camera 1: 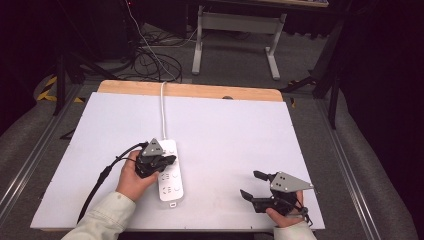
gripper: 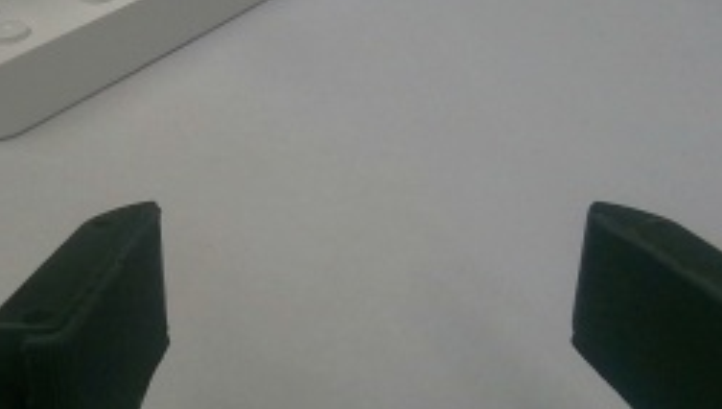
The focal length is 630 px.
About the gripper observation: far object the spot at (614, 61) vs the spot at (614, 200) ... spot at (614, 61)
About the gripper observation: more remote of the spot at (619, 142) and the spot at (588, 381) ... spot at (619, 142)
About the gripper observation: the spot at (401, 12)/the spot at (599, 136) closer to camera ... spot at (599, 136)
